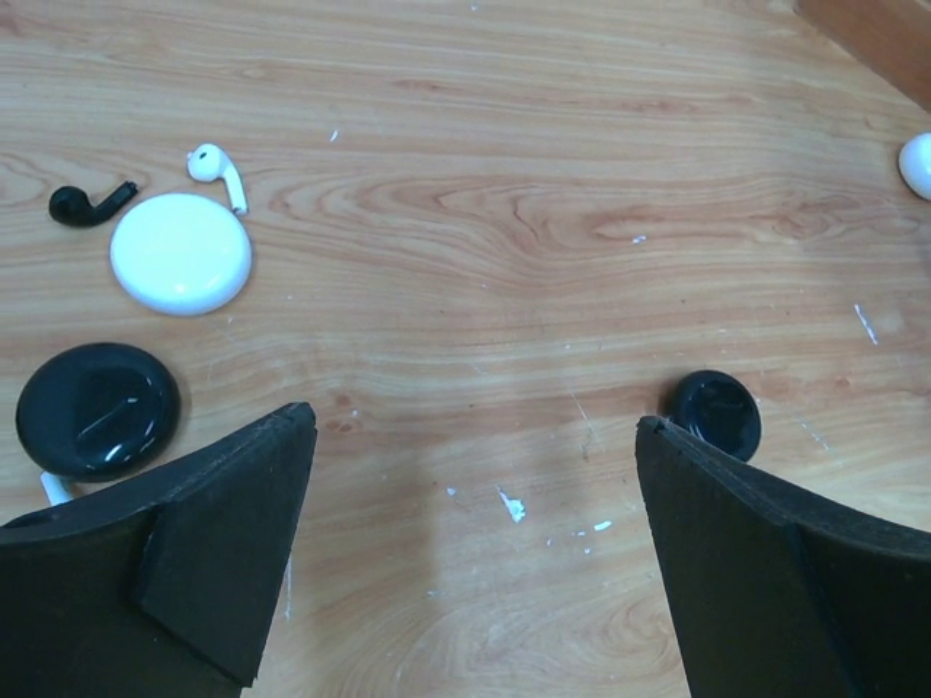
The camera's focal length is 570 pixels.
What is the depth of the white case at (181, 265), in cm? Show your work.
True size ≈ 4.8 cm
Edges: (181, 194), (181, 314)
Size in the image = 314 − 194 = 120 px
Depth = focal length × true size / size in the image = 570 × 4.8 / 120 = 22.8 cm
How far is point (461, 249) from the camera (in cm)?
27.2
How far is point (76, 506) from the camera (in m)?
0.082
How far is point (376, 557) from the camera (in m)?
0.220
